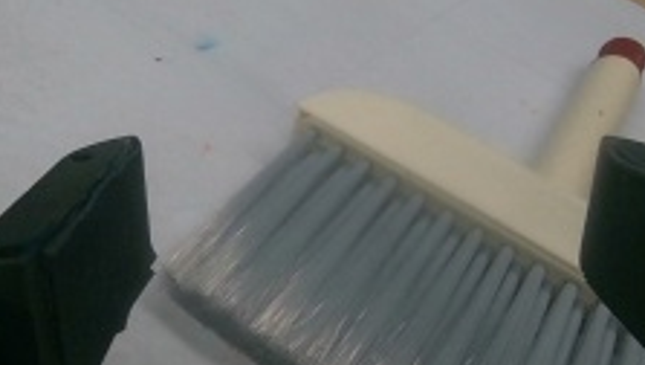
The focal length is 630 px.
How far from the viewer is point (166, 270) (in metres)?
0.158

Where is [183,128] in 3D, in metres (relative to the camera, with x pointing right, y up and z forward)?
(-0.046, 0.018, 0.207)

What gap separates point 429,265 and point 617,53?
16.9 centimetres

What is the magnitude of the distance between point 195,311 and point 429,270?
2.50 inches

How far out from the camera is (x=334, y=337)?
0.511 feet

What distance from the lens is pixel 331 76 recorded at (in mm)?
250

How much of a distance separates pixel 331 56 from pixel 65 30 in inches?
4.10

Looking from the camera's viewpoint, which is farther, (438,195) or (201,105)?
(201,105)

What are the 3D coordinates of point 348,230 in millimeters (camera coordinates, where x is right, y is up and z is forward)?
(7, -13, 179)

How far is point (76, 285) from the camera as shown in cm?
7.3

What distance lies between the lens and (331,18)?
0.284m

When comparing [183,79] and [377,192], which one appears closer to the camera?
[377,192]

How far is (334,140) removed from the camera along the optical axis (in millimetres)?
193

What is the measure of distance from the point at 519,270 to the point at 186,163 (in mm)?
104

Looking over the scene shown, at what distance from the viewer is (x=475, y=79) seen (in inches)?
10.93

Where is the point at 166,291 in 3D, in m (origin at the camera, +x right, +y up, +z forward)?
(-0.040, -0.028, 0.162)

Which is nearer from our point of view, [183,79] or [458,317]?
[458,317]

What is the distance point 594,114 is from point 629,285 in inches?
6.79

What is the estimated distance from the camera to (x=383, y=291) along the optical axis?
16.8 cm

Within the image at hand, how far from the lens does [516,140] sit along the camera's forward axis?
0.828 ft

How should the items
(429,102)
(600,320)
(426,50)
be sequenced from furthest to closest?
(426,50)
(429,102)
(600,320)

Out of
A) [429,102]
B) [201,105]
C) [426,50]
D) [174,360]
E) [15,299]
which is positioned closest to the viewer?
[15,299]

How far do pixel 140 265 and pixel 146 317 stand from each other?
0.068 metres
